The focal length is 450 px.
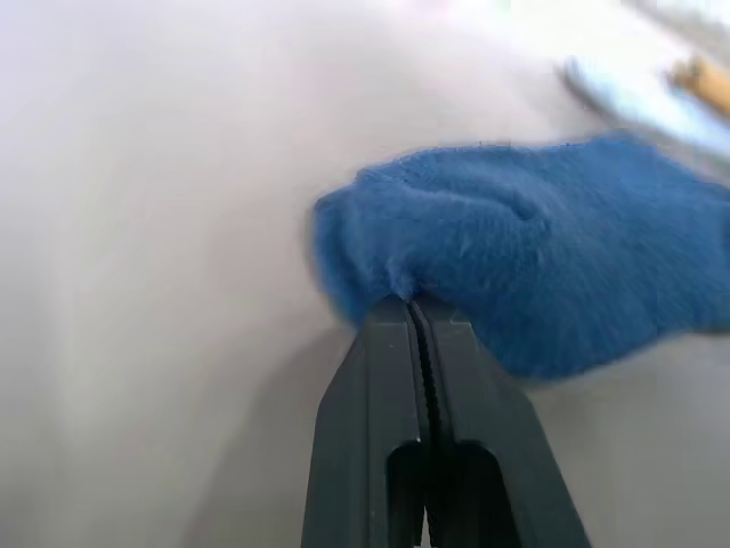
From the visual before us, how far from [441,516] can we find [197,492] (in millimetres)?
43

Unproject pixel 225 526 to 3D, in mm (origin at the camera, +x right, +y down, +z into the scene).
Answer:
(-25, 43, 75)

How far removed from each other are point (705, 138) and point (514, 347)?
255 mm

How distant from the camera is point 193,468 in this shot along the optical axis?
0.080 meters

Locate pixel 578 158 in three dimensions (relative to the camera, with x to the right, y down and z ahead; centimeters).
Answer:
(7.8, -4.4, 16.8)

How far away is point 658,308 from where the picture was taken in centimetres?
11.4

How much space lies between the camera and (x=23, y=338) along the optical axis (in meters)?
0.087

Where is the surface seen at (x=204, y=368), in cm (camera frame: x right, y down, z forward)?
(-3.5, 2.0, 9.3)

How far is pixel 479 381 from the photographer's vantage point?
2.56 inches

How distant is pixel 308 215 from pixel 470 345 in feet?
0.237

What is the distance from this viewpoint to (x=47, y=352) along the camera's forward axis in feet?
0.284

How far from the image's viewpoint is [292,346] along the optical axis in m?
0.100

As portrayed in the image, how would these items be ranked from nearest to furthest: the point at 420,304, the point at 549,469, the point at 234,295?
1. the point at 549,469
2. the point at 420,304
3. the point at 234,295

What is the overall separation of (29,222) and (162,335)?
47 mm

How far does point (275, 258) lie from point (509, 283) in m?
0.058

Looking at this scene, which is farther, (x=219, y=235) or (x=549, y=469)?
(x=219, y=235)

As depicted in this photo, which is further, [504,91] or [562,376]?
[504,91]

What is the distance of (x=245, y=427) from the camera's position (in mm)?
87

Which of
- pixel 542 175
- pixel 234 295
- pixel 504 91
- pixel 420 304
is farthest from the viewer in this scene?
pixel 504 91

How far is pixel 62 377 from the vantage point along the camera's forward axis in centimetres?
8.4

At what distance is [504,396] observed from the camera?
64 millimetres

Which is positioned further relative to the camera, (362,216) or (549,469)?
(362,216)

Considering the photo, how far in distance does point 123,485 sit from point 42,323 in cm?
3.9
